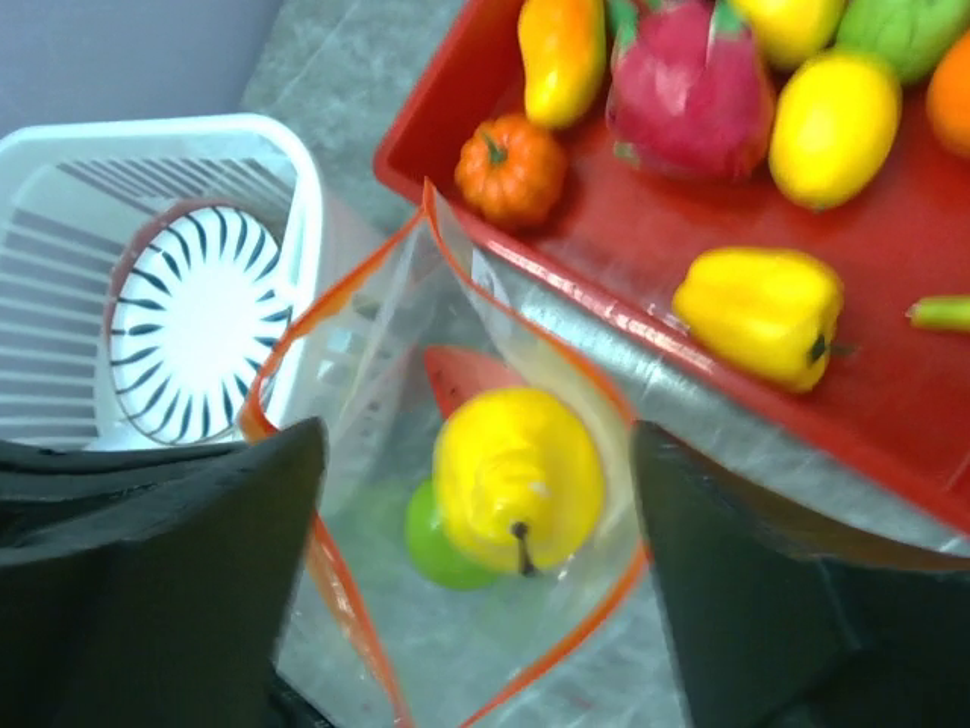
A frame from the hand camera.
From the camera's angle, does the orange pumpkin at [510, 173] head right if it's pushed away from the yellow pepper at [763, 307]?
Answer: No
If you swept your eyes up from the bottom edge of the picture, which of the orange pumpkin or the yellow pepper at [763, 307] would you come to first?
Answer: The yellow pepper
If the orange pumpkin is struck on the side facing toward the large yellow fruit at [840, 105], which way does it get knocked from the camera's view, right or left?
Answer: Left
After applying np.flipud to the image, which would appear higher, the orange pumpkin or the yellow pepper at [763, 307]?
Answer: The yellow pepper
